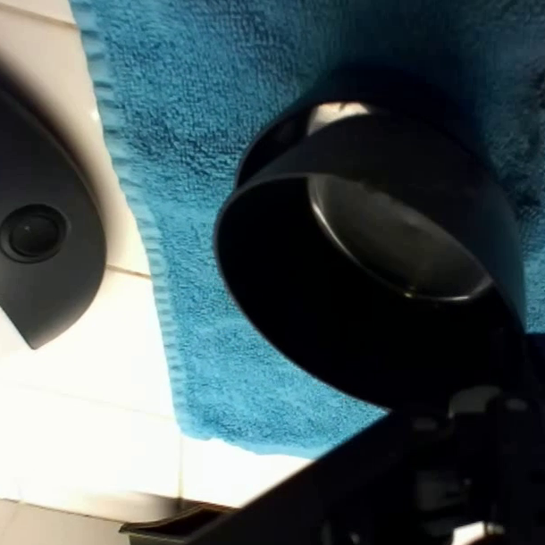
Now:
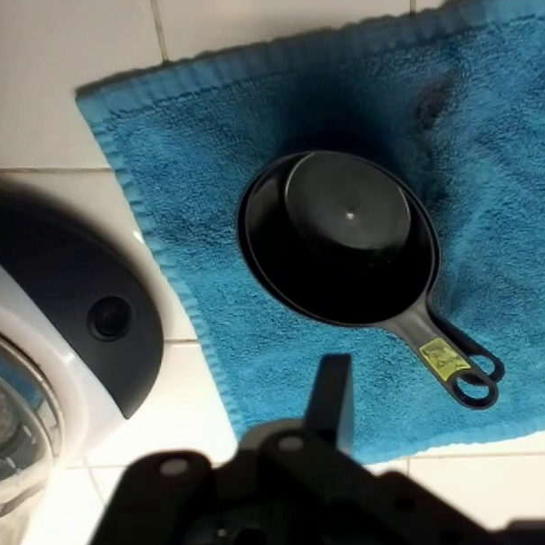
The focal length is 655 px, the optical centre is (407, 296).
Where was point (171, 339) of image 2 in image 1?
[115, 267]
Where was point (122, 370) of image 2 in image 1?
[37, 297]
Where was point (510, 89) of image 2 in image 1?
out of view
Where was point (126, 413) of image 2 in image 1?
[33, 343]
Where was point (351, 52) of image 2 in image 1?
out of view
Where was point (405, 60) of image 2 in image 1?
out of view
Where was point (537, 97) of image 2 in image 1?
out of view
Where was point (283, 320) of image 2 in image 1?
hidden
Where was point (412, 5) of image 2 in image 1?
out of view
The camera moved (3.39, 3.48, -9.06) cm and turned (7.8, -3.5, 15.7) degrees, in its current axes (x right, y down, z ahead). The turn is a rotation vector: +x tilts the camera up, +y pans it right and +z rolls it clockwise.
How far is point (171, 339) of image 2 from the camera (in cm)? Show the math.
Match in image 1: (115, 267)
Lens distortion: small
Without the rotation = (115, 267) rotated by (-7.8, 3.5, -15.7) degrees = (173, 429)
Disparity in y = 429 - 339 = 90 px
Pixels from centre = 429 - 296 = 133 px
Depth = (focal length · move down - pixels from centre · move ahead) / disparity = (655 · 3.48 - 133 · (-9.06)) / 90 = (2279.4 - (-1204.98)) / 90 = 3484.38 / 90 = 38.7 cm
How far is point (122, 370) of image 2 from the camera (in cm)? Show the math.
Match in image 1: (37, 297)
Lens distortion: small
Without the rotation = (37, 297) rotated by (-7.8, 3.5, -15.7) degrees = (107, 478)
Disparity in y = 478 - 370 = 108 px
Pixels from centre = 478 - 296 = 182 px
Depth = (focal length · move down - pixels from centre · move ahead) / disparity = (655 · 3.48 - 182 · (-9.06)) / 108 = (2279.4 - (-1648.92)) / 108 = 3928.32 / 108 = 36.4 cm
